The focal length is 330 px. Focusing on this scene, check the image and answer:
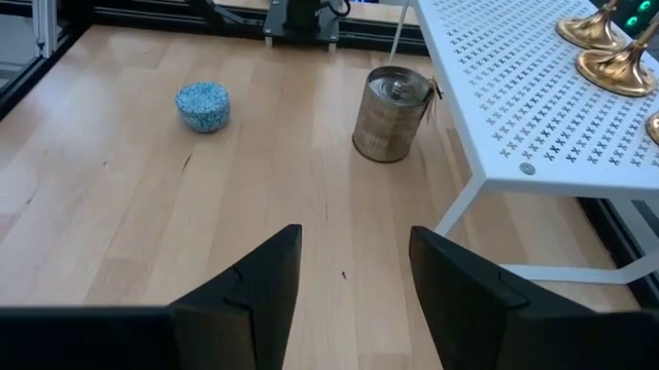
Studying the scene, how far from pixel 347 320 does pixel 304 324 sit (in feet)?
0.125

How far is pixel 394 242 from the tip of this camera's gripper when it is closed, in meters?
0.248

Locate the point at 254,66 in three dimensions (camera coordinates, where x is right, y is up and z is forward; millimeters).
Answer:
(-113, 184, 517)

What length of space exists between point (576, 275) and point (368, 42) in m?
0.449

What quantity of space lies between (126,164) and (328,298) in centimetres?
27.1

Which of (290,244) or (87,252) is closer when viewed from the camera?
(290,244)

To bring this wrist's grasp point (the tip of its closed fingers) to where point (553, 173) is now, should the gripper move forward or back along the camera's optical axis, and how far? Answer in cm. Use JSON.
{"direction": "forward", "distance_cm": 10.4}

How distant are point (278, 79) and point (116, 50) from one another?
255mm

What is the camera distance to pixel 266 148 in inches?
16.19

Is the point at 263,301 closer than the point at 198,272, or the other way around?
the point at 263,301

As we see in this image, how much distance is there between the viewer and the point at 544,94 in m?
0.271

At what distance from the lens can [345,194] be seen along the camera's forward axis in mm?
379

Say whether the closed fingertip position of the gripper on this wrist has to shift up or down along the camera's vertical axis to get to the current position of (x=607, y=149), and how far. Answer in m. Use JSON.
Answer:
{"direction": "up", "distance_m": 0.043}

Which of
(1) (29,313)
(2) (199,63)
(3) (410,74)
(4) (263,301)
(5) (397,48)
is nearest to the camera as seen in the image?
(1) (29,313)

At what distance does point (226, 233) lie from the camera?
1.095 feet

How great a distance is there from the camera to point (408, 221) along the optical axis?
14.38 inches

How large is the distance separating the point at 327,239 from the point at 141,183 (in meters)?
0.212

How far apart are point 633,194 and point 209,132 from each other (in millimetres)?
410

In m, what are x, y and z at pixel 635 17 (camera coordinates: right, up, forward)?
(2.451, 1.326, 2.636)

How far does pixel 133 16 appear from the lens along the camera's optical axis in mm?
542

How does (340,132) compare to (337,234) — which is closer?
(337,234)

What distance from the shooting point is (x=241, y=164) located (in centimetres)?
39.1

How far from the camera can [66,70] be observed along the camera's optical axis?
46.7 cm

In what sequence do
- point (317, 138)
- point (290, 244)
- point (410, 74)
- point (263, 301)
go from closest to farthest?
1. point (263, 301)
2. point (290, 244)
3. point (410, 74)
4. point (317, 138)

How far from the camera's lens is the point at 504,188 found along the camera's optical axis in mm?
213

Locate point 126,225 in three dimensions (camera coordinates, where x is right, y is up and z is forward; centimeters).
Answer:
(-19.9, -4.1, 32.8)

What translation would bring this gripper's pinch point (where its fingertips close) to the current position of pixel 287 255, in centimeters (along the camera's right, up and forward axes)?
(-2.0, 0.1, -2.6)
